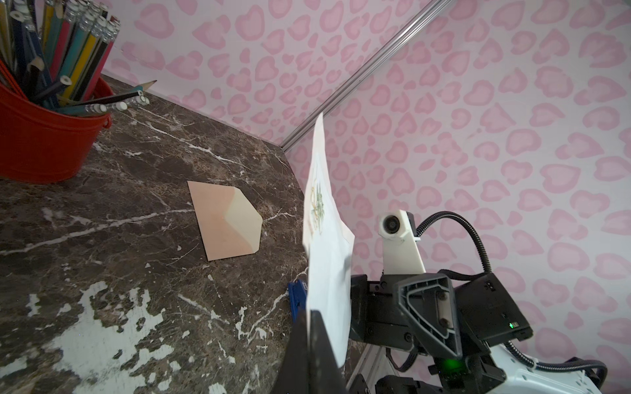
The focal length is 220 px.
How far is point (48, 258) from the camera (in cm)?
24.1
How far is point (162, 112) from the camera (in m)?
0.487
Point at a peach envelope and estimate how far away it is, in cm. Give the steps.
Position in the image: (222, 221)
Edge pixels: (220, 185), (239, 255)
Size in pixels = sqrt((239 - 220)^2 + (255 - 185)^2) = 73 px
Actual size ≈ 15.9 cm
Distance from the camera = focal length * actual size / size in pixels = 220 * 15.9 / 73 = 47.9 cm
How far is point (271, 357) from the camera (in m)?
0.389
